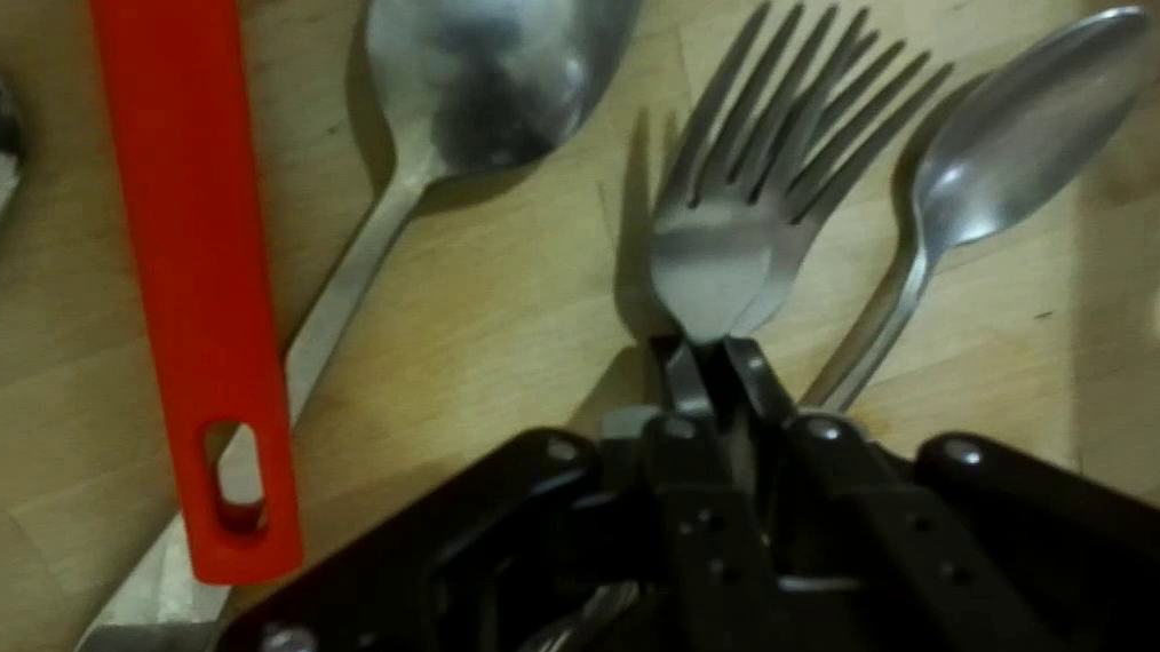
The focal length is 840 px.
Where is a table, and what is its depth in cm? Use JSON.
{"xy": [449, 347], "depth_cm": 16.5}
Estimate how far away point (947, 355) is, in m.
0.200
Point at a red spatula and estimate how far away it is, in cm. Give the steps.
Pixel: (184, 177)
Edge pixels: (132, 242), (263, 220)
Apparent span = √((263 − 132)² + (242 − 220)²) = 133 px
Actual span ≈ 2.0 cm
Depth = focal length × actual span / apparent span = 840 × 2.0 / 133 = 12.6 cm
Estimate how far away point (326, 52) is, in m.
0.138
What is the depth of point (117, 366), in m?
0.150
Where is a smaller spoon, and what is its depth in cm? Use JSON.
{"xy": [1033, 141], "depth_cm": 16.3}
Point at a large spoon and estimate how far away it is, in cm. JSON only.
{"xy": [506, 16], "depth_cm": 13.4}
